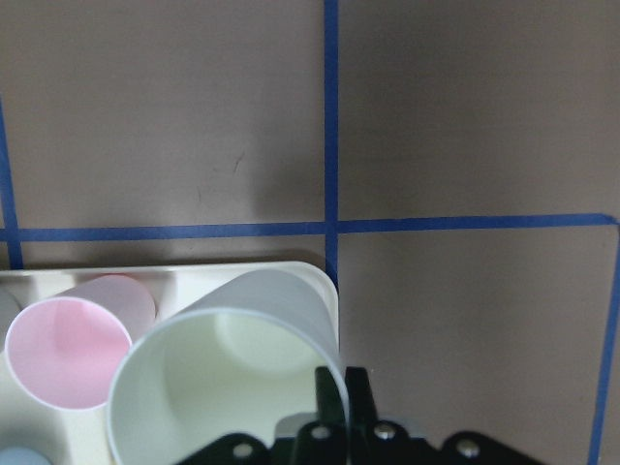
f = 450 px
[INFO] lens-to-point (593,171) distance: 35.2 cm.
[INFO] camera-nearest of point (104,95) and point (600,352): Point (104,95).
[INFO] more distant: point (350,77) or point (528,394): Point (528,394).
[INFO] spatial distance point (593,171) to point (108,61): 37.3 cm.
